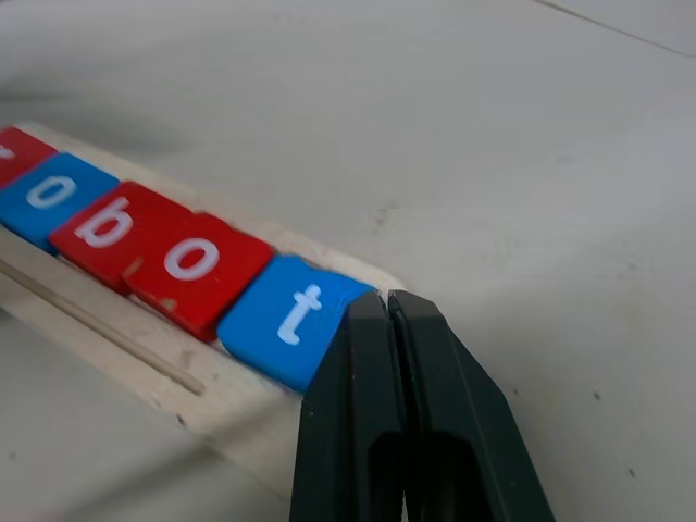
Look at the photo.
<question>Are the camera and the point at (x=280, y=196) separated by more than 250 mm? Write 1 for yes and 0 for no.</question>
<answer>0</answer>
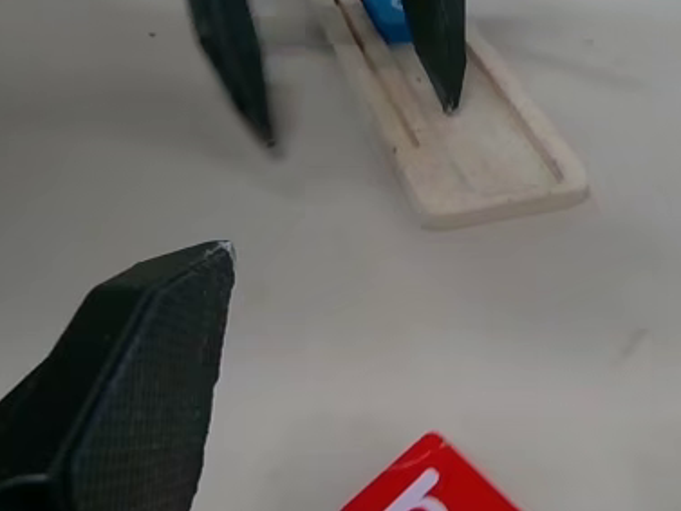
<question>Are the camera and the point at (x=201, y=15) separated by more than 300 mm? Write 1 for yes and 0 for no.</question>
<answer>0</answer>
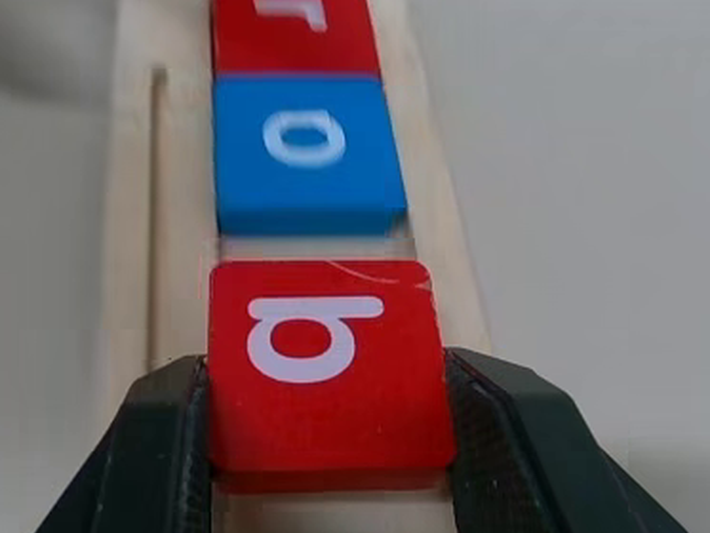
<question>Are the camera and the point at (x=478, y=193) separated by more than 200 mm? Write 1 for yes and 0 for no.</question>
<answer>0</answer>
